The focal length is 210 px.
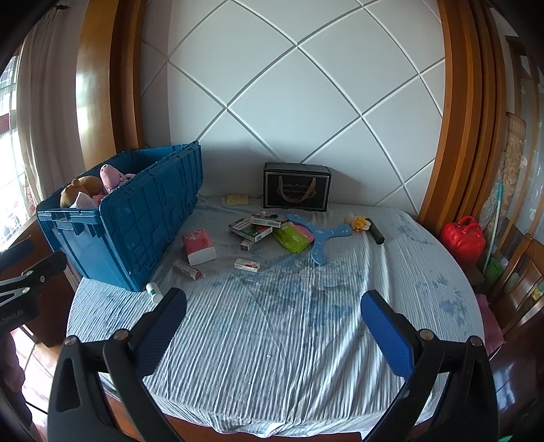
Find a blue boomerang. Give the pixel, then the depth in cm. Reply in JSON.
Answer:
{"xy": [323, 238], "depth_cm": 72.3}

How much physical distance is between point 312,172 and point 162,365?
812mm

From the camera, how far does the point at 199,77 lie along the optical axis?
2.303 ft

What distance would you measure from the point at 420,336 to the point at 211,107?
985 millimetres

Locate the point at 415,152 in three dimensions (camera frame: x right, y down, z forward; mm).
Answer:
(716, -384, 803)

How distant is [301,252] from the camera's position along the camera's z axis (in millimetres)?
671

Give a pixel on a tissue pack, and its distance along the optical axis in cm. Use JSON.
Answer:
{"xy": [199, 245], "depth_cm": 60.9}

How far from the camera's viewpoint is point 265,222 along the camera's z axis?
2.316ft

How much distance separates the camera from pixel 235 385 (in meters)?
0.326

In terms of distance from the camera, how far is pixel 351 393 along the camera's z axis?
0.982 feet

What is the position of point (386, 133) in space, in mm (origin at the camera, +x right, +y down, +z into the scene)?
(527, -443, 781)

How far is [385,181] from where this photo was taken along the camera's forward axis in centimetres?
91.0

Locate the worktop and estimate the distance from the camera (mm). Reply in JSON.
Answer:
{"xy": [272, 340], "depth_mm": 418}

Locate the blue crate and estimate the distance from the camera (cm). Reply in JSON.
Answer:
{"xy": [135, 217], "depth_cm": 40.9}

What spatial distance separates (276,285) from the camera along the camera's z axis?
55.6 cm

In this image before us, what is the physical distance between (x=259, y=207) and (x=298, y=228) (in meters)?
0.256

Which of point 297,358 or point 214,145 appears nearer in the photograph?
point 297,358

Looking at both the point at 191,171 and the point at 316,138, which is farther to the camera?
the point at 316,138

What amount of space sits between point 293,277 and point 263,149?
58.7 cm

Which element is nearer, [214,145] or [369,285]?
[369,285]

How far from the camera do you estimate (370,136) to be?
800 millimetres
